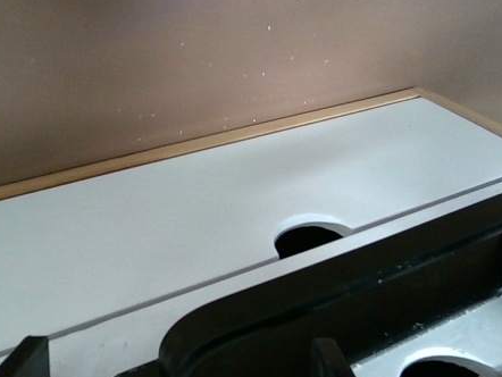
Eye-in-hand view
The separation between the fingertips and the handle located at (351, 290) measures 6.6 cm.
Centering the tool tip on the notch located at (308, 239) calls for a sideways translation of 5.9 cm right.
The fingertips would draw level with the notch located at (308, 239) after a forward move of 5.5 cm.
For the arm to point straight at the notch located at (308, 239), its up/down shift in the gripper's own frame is 2.9 cm up.
